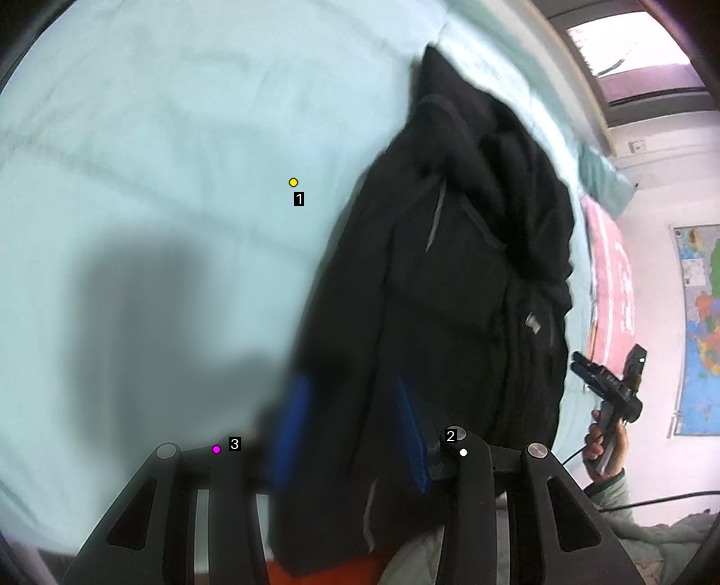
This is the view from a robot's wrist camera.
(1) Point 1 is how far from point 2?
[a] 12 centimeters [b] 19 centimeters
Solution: [b] 19 centimeters
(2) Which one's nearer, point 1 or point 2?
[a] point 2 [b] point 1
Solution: [a] point 2
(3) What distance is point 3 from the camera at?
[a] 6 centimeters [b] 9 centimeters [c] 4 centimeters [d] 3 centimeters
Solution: [a] 6 centimeters
